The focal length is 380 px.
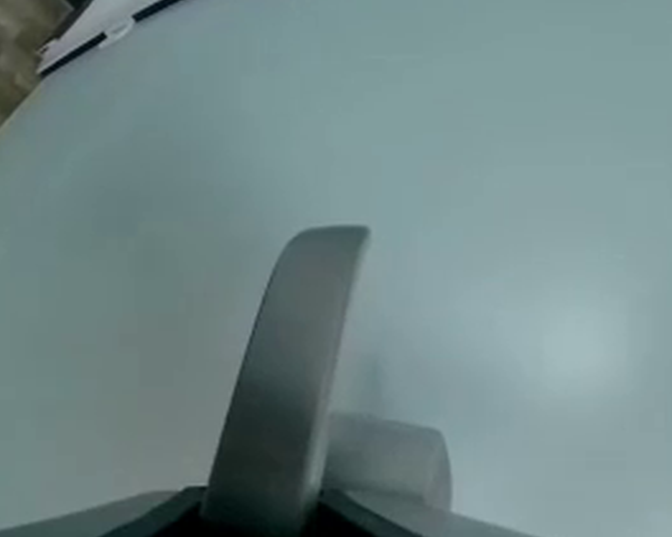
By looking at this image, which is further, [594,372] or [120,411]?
[120,411]

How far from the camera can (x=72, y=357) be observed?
266mm

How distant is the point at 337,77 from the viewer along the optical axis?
0.352 m

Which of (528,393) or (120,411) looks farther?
(120,411)

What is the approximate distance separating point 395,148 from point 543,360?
0.177 m

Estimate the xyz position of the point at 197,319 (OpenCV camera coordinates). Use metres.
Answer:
(-0.096, 0.035, 0.252)

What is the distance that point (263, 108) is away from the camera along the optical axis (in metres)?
0.361

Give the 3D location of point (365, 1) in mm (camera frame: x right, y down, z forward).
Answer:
(43, -308, 411)

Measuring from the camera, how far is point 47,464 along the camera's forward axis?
21.9 cm

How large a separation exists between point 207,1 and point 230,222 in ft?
1.707

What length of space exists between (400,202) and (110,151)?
370 millimetres

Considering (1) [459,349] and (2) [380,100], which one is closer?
(1) [459,349]

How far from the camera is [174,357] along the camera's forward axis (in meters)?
0.241

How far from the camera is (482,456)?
0.169 m

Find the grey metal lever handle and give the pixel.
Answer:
(296, 355)

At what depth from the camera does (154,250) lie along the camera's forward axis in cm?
30.1

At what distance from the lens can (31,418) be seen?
24.4 centimetres

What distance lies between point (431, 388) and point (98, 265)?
302mm
